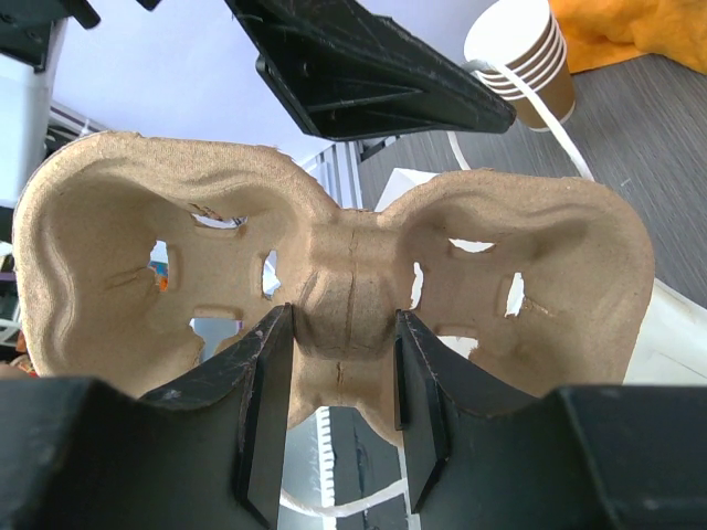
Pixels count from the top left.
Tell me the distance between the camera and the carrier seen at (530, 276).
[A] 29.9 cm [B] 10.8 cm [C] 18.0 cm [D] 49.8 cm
C
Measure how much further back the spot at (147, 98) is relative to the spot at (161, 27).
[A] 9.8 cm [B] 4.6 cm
A
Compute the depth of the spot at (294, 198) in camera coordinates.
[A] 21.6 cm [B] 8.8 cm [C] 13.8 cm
C
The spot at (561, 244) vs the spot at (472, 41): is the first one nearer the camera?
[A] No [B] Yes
B
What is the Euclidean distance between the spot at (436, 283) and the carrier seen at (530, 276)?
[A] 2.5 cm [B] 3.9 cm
B
